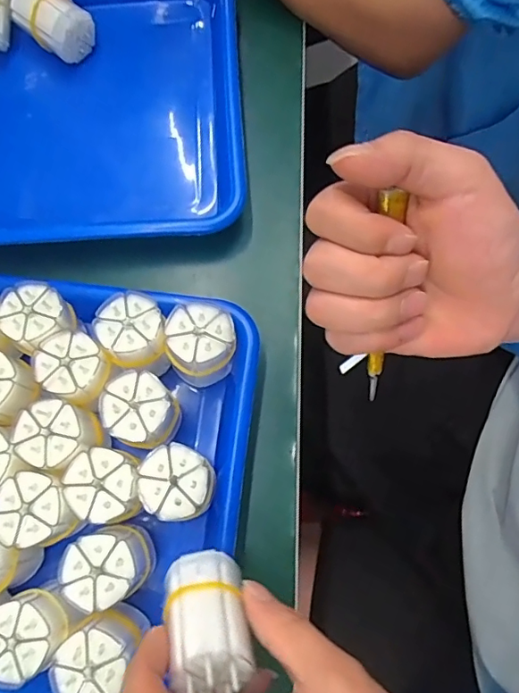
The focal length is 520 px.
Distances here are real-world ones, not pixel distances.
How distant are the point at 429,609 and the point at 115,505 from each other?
35.3 centimetres

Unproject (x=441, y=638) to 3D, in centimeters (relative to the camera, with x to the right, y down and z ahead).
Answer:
(16.3, 26.1, 46.3)

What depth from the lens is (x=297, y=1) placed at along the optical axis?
1.368 ft

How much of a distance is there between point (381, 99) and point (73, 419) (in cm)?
49.9

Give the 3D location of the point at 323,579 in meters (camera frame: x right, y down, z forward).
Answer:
(0.063, 0.227, 0.502)

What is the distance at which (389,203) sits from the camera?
237mm

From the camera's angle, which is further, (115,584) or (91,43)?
(91,43)

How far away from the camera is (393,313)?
0.243m

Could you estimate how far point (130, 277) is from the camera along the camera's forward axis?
397 mm

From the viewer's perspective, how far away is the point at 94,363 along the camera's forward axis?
0.296m

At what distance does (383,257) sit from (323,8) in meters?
0.284

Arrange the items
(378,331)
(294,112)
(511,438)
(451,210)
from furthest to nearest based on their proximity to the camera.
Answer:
(511,438)
(294,112)
(378,331)
(451,210)

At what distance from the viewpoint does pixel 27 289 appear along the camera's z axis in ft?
0.999

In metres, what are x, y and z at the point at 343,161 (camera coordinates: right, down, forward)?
(0.035, -0.076, 0.214)

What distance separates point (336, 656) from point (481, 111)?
0.567 metres

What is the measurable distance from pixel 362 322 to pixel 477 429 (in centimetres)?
30.3

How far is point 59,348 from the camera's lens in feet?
0.961

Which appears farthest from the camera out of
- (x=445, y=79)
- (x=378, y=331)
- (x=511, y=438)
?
(x=445, y=79)

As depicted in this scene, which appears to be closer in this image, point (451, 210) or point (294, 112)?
point (451, 210)

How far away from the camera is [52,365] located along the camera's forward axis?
0.957 feet

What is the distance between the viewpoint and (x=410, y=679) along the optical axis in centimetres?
44.2

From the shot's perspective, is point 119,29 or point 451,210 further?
point 119,29

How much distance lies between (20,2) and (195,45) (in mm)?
137
